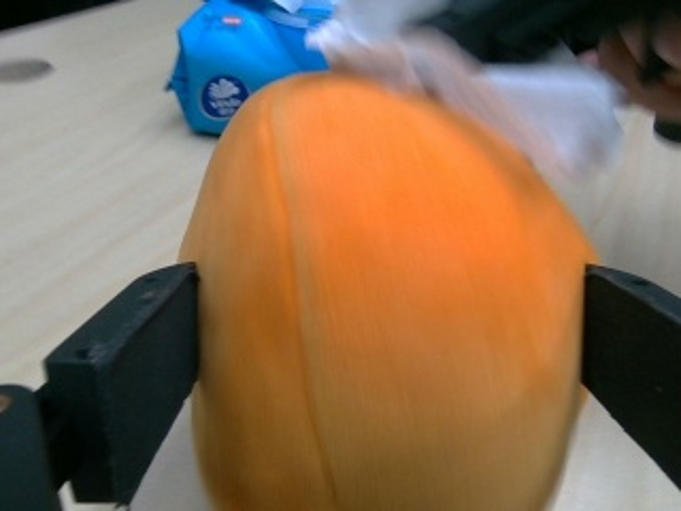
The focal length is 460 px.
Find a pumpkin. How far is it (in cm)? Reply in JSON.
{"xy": [386, 245], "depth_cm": 7.7}
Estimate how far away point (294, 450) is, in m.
0.08
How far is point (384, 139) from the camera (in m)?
0.08
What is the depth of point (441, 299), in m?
0.08
